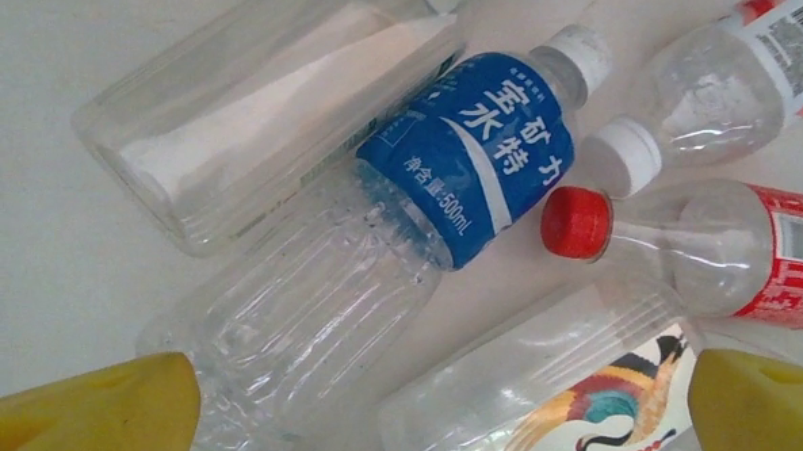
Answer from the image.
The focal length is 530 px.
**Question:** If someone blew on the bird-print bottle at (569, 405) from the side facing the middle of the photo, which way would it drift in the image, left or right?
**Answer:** right

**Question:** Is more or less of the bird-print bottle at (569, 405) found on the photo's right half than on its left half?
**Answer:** more

